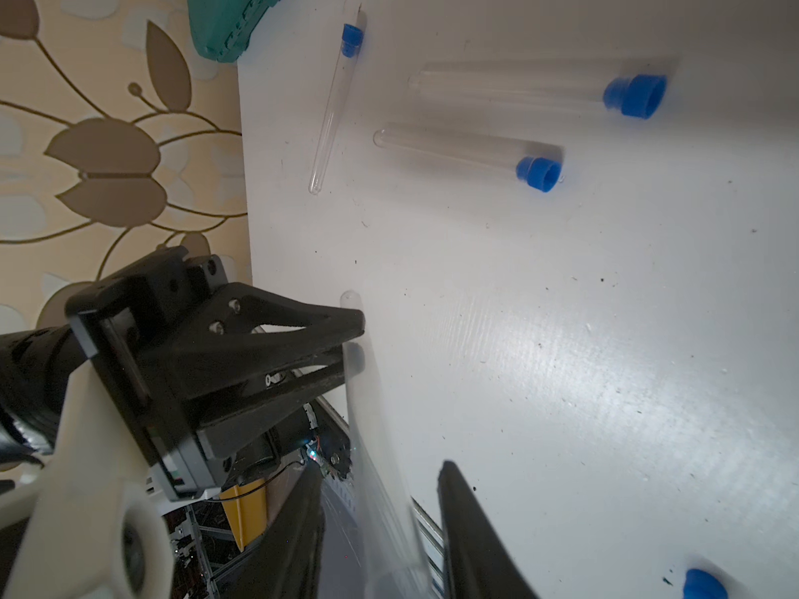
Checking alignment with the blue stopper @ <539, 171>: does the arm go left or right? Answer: right
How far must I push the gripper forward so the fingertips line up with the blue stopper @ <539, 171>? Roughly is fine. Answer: about 14 cm
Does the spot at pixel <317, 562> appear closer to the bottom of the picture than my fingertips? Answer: yes
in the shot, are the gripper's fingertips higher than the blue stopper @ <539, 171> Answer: no
